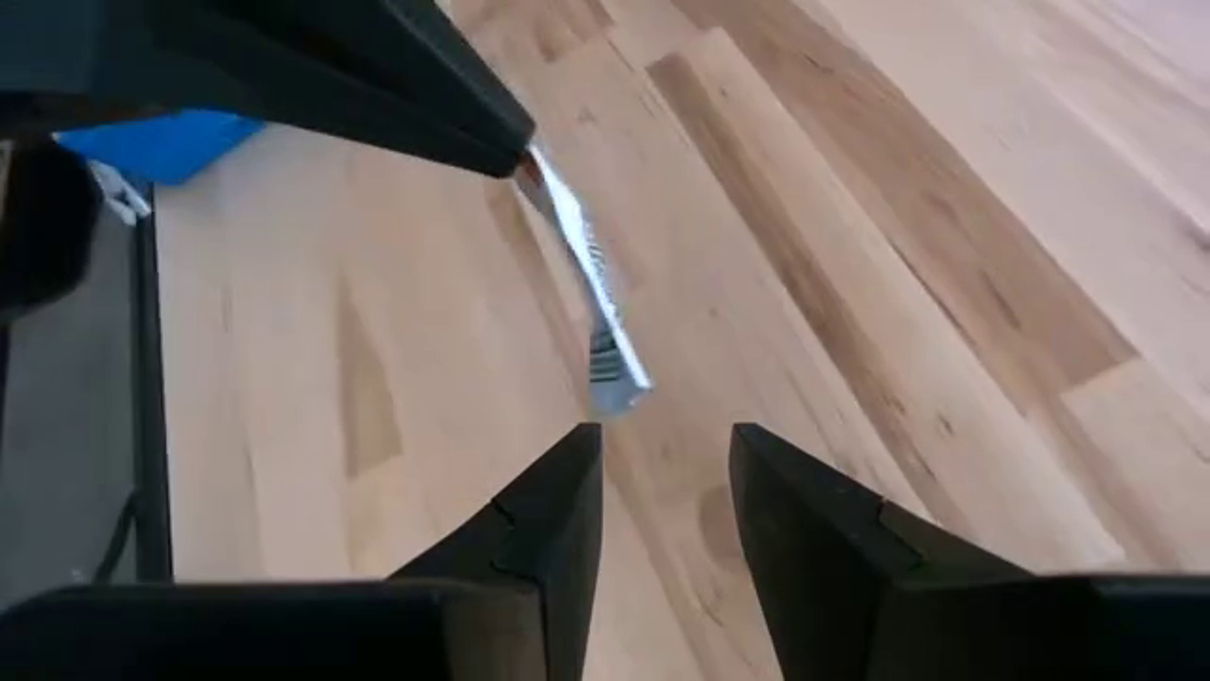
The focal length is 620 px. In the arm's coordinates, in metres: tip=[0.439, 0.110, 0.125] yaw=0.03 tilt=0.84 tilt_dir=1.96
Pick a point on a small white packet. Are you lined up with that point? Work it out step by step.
Small white packet: at (539, 176)
Going straight down, the gripper lands at: (775, 528)
Offset right in the picture ≈ -0.012 m
Offset up in the picture ≈ 0.036 m
Picture right, in the arm's axes = (cos(yaw), sin(yaw)) = (cos(0.03), sin(0.03)) = (1.000, 0.030)
Picture up, in the arm's axes = (-sin(yaw), cos(yaw)) = (-0.030, 1.000)
Move = offset right * picture right + offset up * picture up = -0.012 * (1.000, 0.030) + 0.036 * (-0.030, 1.000) = (-0.013, 0.036) m
Goal = tip + move = (0.439, 0.110) + (-0.013, 0.036) = (0.426, 0.146) m
Distance to move = sqrt((-0.013)^2 + 0.036^2) = 0.038 m
Lined up (within 0.02 m)? 0.038 >= 0.02, so no
